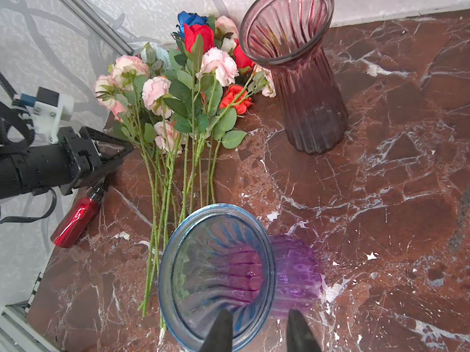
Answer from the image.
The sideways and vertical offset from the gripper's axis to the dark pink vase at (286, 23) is 3.8 centimetres to the right and 11.3 centimetres up.
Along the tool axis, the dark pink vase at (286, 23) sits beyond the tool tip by 26.4 centimetres.
